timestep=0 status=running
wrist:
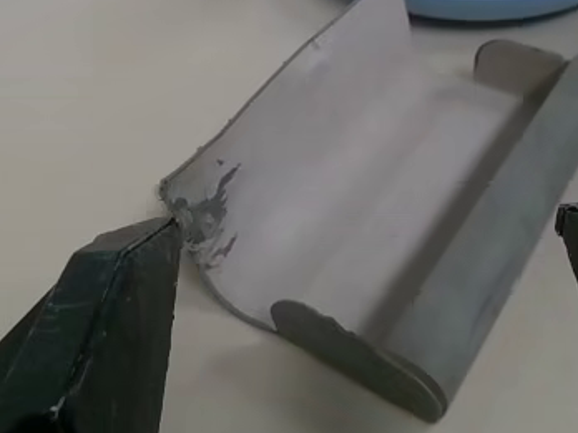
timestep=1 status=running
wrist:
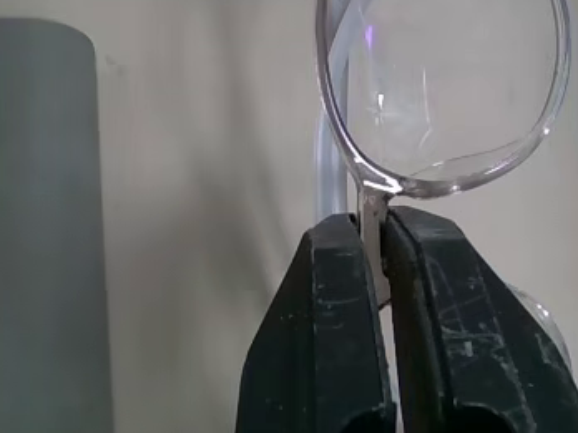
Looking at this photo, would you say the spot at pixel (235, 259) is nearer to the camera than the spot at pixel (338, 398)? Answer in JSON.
{"answer": false}
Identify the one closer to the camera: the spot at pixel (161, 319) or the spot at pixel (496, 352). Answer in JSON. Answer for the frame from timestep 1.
{"answer": "spot at pixel (496, 352)"}
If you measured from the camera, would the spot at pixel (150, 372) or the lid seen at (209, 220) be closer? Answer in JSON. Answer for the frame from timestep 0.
{"answer": "spot at pixel (150, 372)"}
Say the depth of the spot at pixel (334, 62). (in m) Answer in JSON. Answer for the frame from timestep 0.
{"answer_m": 0.226}
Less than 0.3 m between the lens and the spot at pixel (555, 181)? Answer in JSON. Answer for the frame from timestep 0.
{"answer": true}
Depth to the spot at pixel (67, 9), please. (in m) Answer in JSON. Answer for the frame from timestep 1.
{"answer_m": 0.149}
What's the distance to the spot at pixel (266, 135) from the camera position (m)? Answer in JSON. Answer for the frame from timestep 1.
{"answer_m": 0.144}
